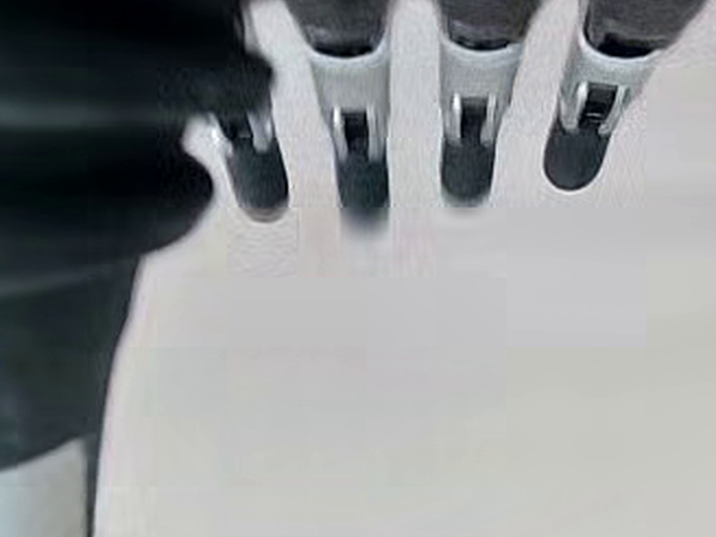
the depth at the surface at (x=1, y=308)? (Unit: inches) Answer: around 2.1 in
Determine whether the surface at (x=278, y=51) or the surface at (x=31, y=46) is closer to the camera. Answer: the surface at (x=31, y=46)
Given 1.3 in, is the surface at (x=40, y=339) nearer the camera than that? (yes/no) Answer: no
